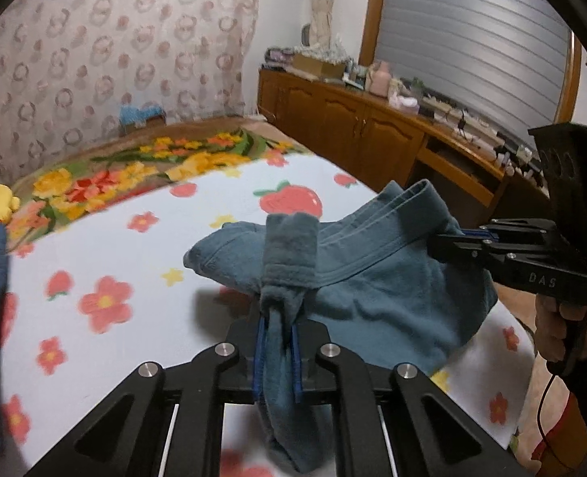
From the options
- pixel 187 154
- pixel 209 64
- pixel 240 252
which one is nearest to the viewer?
pixel 240 252

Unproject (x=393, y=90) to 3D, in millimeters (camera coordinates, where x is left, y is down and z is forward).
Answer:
(-629, -912, 1270)

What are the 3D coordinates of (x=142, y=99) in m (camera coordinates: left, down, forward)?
(1.066, -1.017, 1.357)

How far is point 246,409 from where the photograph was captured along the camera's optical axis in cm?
13.1

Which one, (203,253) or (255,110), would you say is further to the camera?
(255,110)

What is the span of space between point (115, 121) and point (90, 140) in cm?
23.4

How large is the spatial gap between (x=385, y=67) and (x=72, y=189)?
1.786 m

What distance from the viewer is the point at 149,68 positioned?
48.87 inches

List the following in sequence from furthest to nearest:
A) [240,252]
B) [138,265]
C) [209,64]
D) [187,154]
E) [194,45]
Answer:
1. [209,64]
2. [194,45]
3. [187,154]
4. [138,265]
5. [240,252]

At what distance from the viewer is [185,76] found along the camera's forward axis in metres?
1.435

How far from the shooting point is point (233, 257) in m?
0.138

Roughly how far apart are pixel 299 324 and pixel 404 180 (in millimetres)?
1306

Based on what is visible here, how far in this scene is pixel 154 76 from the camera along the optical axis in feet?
4.276

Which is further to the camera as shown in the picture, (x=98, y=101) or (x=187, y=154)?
(x=98, y=101)

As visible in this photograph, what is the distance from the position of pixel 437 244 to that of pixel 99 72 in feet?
6.490

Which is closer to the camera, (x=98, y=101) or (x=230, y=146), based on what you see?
(x=230, y=146)

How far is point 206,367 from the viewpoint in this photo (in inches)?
2.57

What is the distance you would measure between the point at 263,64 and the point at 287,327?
2.219 meters

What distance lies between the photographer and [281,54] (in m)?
1.572

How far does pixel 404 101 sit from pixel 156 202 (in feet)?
4.324

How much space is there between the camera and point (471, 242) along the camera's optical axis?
0.157m

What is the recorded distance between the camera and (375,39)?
1.330 meters

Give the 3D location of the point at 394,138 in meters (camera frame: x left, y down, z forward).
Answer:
(-0.535, -0.524, 1.165)
